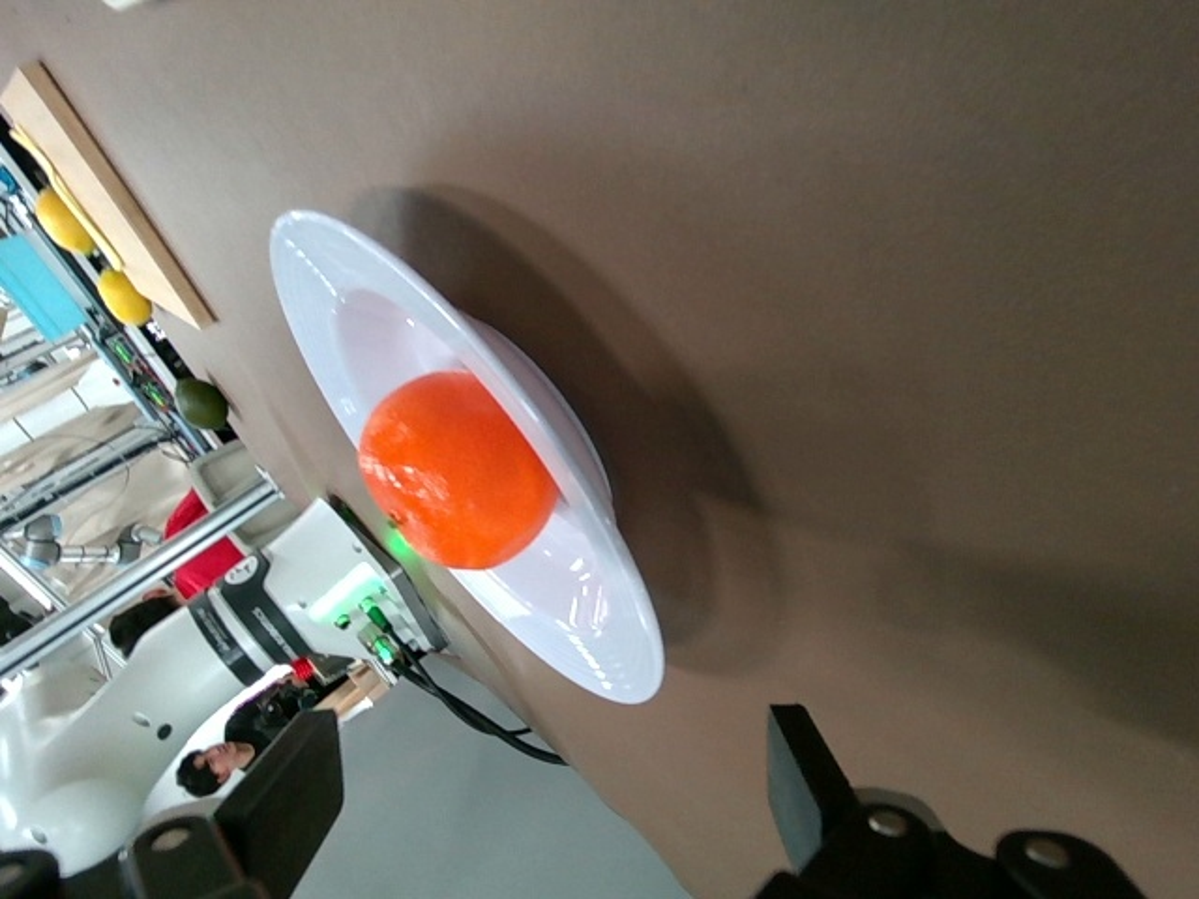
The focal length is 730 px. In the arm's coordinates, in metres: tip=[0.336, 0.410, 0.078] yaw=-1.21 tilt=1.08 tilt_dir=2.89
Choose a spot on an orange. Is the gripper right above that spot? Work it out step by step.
Orange: pixel (446, 463)
Going straight down, the gripper lands at: (771, 513)
Error right in the image: about -0.092 m
Error up in the image: about -0.025 m (measured parallel to the ground, though from here the point appears above the landing spot)
Image right, in the arm's axes = (cos(yaw), sin(yaw)) = (cos(-1.21), sin(-1.21)) = (0.353, -0.936)
Image up, in the arm's axes = (-sin(yaw), cos(yaw)) = (0.936, 0.353)
Move = error right * image right + error up * image up = -0.092 * (0.353, -0.936) + (-0.025) * (0.936, 0.353) = (-0.056, 0.077) m
Goal = tip + move = (0.336, 0.410) + (-0.056, 0.077) = (0.280, 0.487) m
Distance to move = sqrt((-0.056)^2 + 0.077^2) = 0.095 m
Lined up (within 0.02 m)? 0.095 >= 0.02, so no
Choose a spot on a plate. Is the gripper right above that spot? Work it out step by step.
Plate: pixel (371, 328)
Going straight down, the gripper lands at: (771, 513)
Error right in the image: about -0.170 m
Error up in the image: about -0.031 m (measured parallel to the ground, though from here the point appears above the landing spot)
Image right, in the arm's axes = (cos(yaw), sin(yaw)) = (cos(-1.21), sin(-1.21)) = (0.353, -0.936)
Image up, in the arm's axes = (-sin(yaw), cos(yaw)) = (0.936, 0.353)
Move = error right * image right + error up * image up = -0.170 * (0.353, -0.936) + (-0.031) * (0.936, 0.353) = (-0.089, 0.148) m
Goal = tip + move = (0.336, 0.410) + (-0.089, 0.148) = (0.247, 0.558) m
Distance to move = sqrt((-0.089)^2 + 0.148^2) = 0.173 m
Lined up (within 0.02 m)? 0.173 >= 0.02, so no
